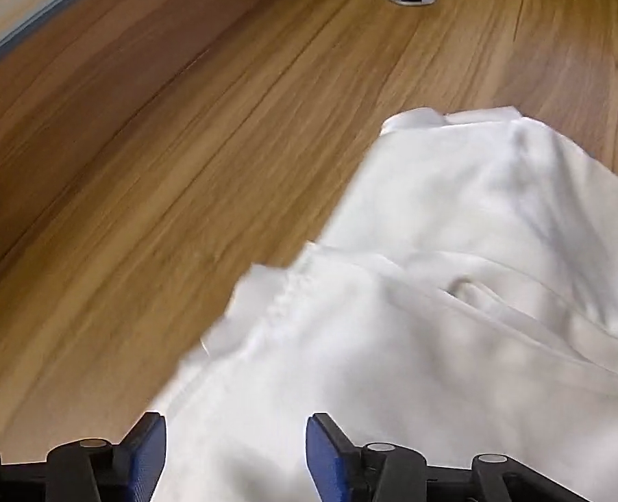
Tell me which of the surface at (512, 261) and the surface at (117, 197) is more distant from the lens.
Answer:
The surface at (117, 197)
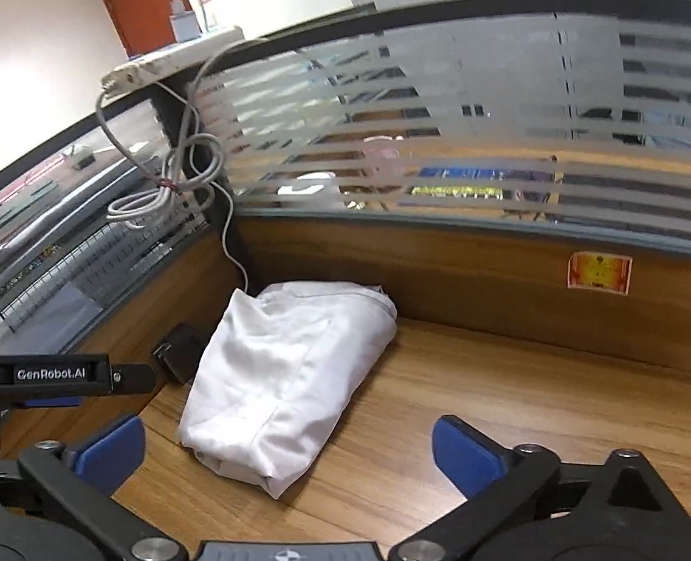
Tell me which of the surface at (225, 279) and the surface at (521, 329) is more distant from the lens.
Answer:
The surface at (225, 279)
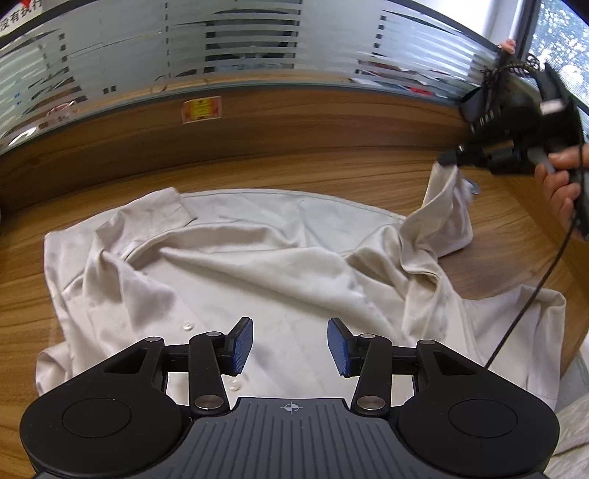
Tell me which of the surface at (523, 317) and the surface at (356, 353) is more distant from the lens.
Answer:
The surface at (523, 317)
